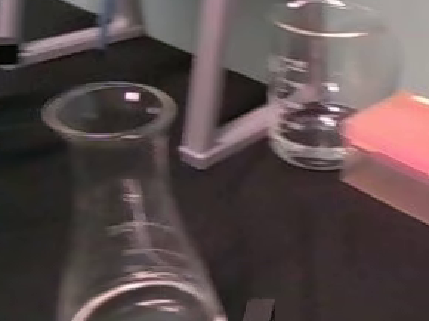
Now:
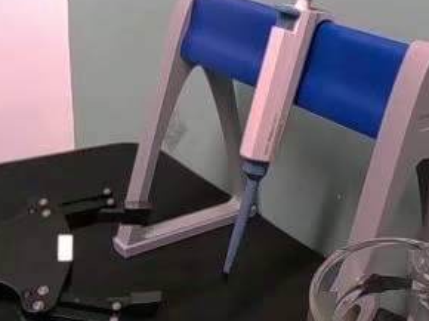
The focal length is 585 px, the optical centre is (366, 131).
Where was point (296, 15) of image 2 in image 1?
out of view
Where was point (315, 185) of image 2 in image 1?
out of view
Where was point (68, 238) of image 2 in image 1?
out of view
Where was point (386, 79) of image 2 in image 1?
out of view
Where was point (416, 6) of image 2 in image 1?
out of view
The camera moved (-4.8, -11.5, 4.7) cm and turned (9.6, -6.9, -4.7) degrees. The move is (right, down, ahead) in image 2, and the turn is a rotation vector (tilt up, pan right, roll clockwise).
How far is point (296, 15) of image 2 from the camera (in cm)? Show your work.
In image 1: out of view, so can't triangulate
Depth by eye ≈ 42.8 cm
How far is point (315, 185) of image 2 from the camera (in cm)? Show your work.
In image 1: out of view, so can't triangulate
Depth by eye ≈ 63.0 cm
